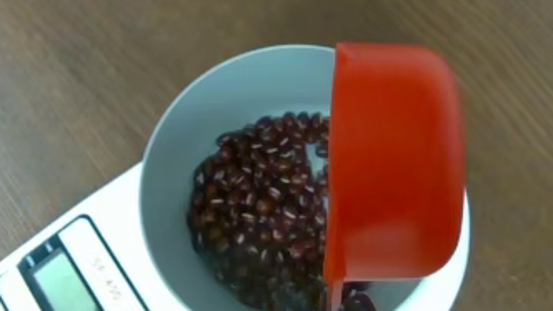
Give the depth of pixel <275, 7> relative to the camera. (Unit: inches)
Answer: Close to 13.0 inches.
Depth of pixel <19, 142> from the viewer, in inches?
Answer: It's 12.4 inches away.
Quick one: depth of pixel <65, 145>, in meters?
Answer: I'd estimate 0.312 meters.
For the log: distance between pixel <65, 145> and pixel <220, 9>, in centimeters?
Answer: Somewhere around 11.9 centimeters.
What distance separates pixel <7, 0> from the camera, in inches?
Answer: Close to 13.5 inches.
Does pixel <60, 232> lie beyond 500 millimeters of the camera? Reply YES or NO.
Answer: NO
